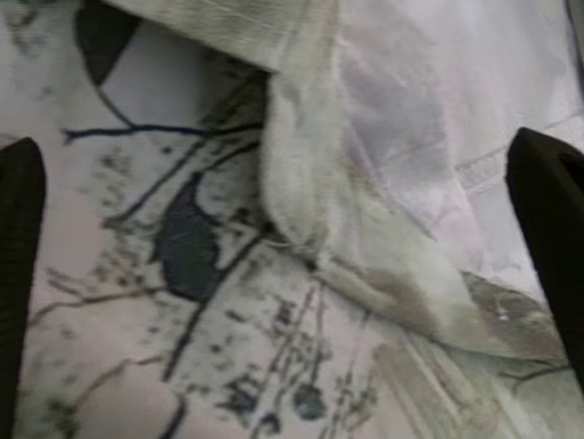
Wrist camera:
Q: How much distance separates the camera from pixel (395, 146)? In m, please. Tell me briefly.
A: From where the picture was taken, pixel (395, 146) is about 0.189 metres away.
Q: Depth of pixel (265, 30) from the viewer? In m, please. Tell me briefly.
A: Pixel (265, 30) is at a depth of 0.154 metres.
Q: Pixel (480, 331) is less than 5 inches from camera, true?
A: no
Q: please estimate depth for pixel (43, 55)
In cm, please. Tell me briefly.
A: Pixel (43, 55) appears at a camera distance of 13.8 centimetres.
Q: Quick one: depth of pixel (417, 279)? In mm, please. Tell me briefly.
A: The distance from the camera to pixel (417, 279) is 182 millimetres.
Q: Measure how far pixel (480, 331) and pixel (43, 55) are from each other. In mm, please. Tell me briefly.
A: The direct distance between pixel (480, 331) and pixel (43, 55) works out to 124 millimetres.
